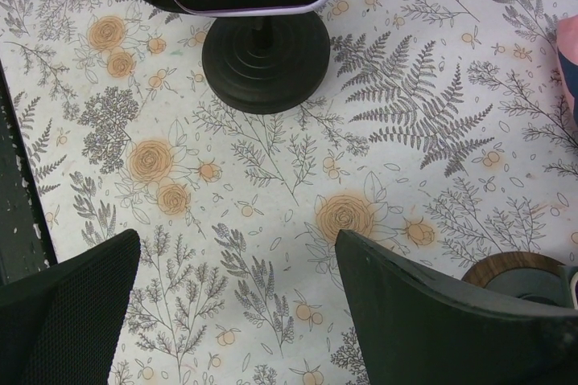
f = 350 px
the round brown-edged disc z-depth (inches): 9.6
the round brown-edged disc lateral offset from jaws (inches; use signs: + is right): 7.3
